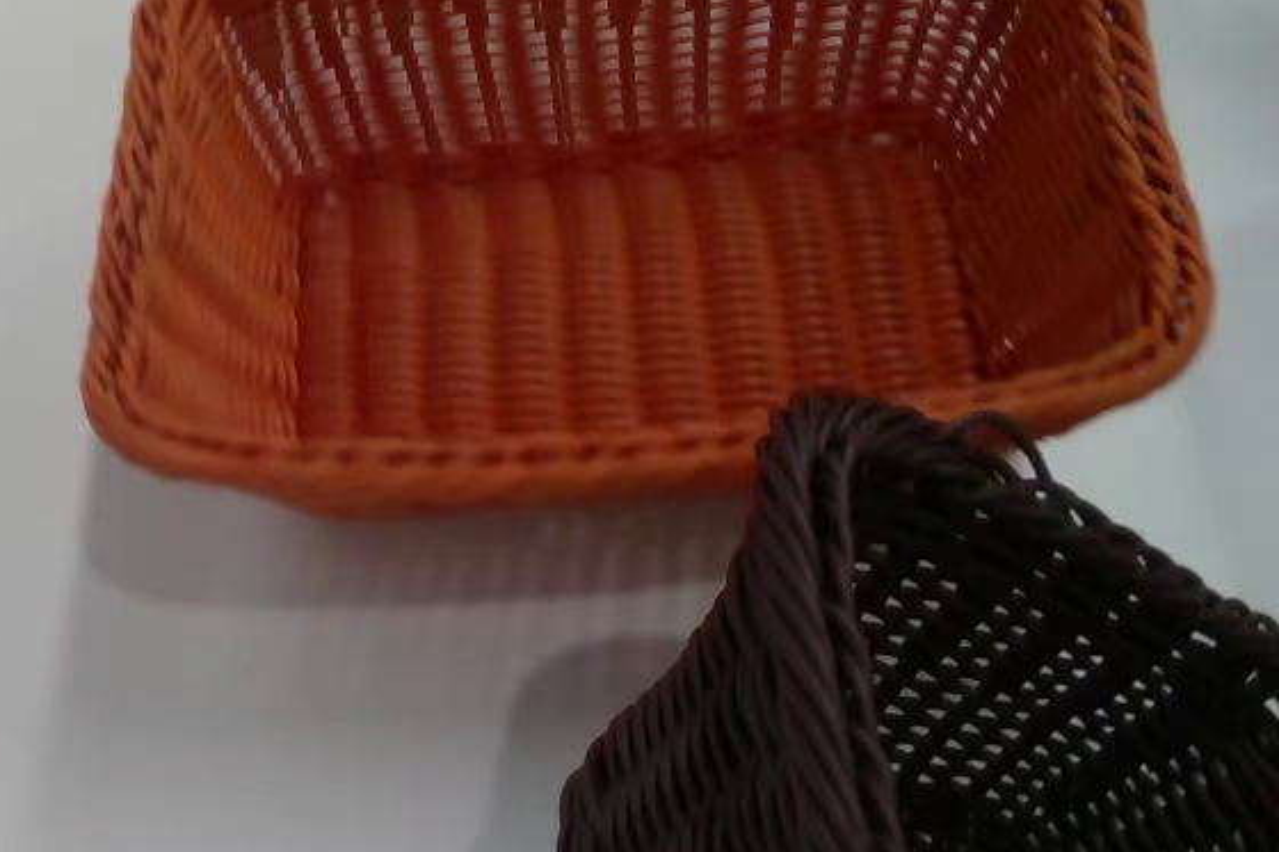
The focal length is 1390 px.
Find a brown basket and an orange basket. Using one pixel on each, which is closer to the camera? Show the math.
Brown basket: at (942, 798), depth ≈ 41.4 cm
Orange basket: at (469, 231), depth ≈ 55.6 cm
Depths: 41.4 < 55.6
Closer to the camera: brown basket
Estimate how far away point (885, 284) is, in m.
0.527
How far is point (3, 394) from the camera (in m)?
0.549
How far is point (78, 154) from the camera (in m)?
0.606
